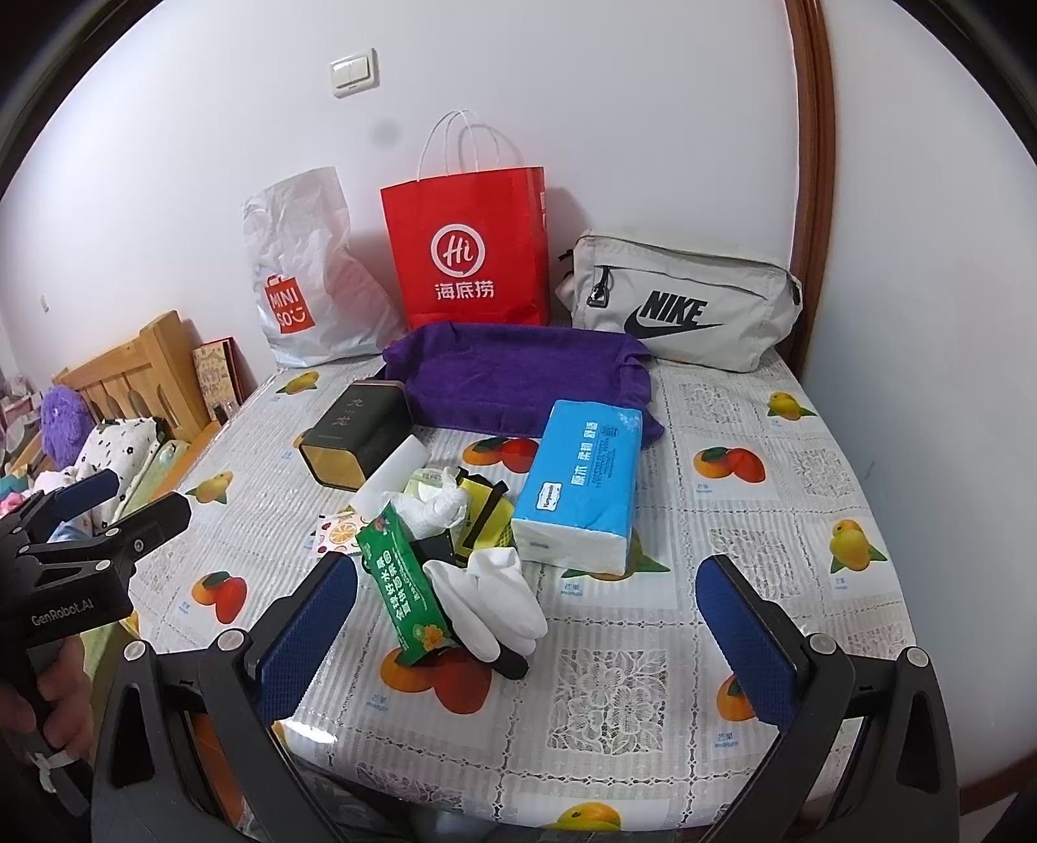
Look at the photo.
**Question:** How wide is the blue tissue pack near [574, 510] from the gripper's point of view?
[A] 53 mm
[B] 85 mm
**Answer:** B

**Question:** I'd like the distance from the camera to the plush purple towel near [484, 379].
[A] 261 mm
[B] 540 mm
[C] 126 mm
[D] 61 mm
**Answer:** B

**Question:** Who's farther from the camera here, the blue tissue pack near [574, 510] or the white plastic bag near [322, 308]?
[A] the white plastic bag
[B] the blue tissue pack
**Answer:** A

